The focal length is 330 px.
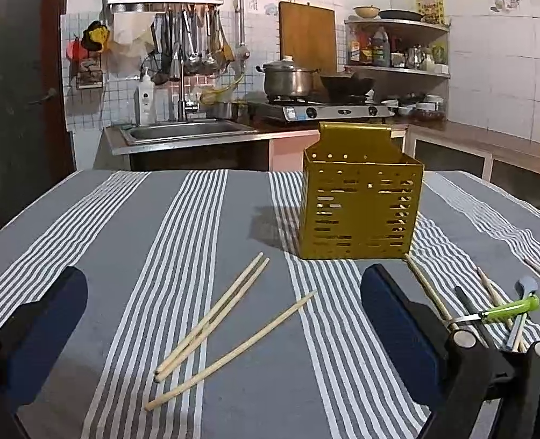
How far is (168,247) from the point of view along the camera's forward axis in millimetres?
431

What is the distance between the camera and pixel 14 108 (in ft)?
3.891

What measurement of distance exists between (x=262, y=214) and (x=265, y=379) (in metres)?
0.325

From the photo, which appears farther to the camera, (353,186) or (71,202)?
(71,202)

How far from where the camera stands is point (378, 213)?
1.326 feet

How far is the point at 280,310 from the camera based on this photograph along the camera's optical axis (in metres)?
0.332

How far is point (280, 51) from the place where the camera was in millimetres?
1771

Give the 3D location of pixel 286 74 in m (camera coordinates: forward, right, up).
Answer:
(1.441, 0.090, 0.666)

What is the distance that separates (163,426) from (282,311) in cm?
16.8

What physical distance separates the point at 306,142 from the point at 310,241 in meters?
1.069

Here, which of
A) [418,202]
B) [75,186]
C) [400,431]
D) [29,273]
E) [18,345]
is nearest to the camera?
[18,345]

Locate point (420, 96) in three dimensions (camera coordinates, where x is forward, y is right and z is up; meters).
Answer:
(2.077, 1.102, 0.827)

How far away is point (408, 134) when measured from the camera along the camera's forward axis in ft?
5.621

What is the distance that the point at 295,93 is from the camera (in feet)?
4.868

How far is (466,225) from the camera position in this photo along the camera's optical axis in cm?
50.7

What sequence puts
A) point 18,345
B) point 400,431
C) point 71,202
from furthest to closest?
1. point 71,202
2. point 400,431
3. point 18,345

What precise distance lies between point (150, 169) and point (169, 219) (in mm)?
721

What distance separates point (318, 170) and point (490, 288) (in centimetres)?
26.9

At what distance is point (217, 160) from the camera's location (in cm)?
129.1

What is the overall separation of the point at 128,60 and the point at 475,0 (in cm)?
216.2

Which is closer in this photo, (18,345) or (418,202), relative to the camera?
(18,345)

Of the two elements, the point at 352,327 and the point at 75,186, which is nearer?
the point at 352,327

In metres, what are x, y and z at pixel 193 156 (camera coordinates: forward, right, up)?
(1.220, -0.287, 0.238)
